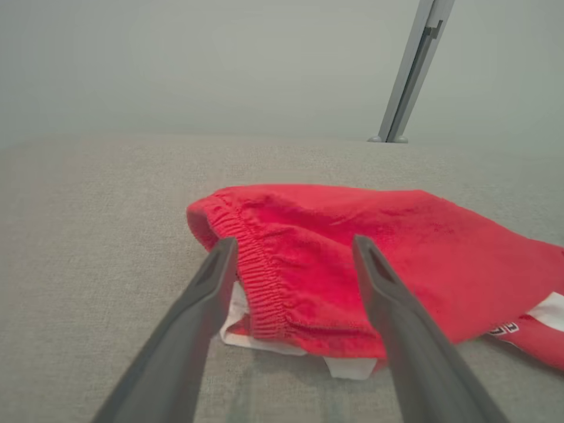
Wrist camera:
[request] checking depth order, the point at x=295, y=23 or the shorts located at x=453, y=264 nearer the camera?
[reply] The shorts located at x=453, y=264
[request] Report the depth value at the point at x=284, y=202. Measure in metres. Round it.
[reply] 0.18 metres
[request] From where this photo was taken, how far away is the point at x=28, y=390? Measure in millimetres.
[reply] 164 millimetres
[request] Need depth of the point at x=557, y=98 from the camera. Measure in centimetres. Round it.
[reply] 69 centimetres
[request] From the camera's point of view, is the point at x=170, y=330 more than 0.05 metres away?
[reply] Yes
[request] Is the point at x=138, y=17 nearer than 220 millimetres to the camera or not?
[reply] No
